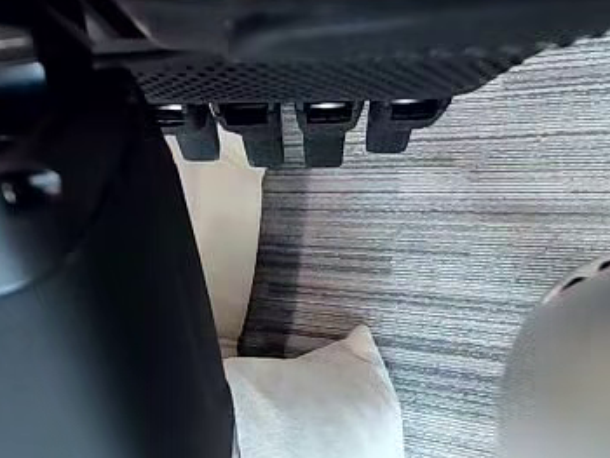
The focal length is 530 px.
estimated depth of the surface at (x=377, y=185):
62.6 centimetres.
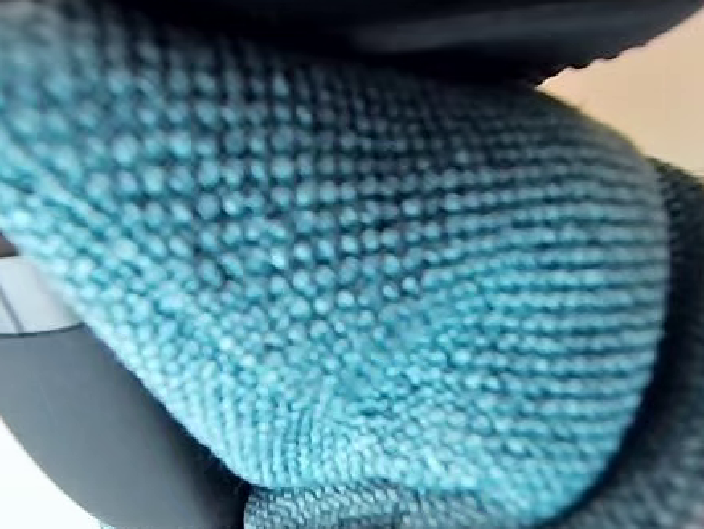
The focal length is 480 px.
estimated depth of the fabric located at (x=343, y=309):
5.3 centimetres.
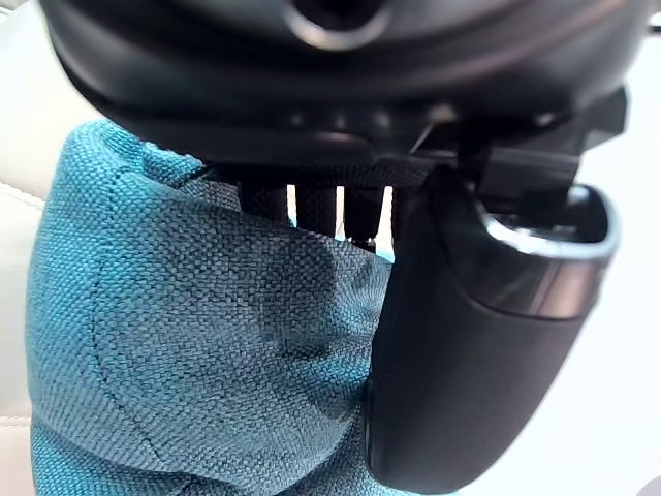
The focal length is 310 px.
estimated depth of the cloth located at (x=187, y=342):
6.5 centimetres.
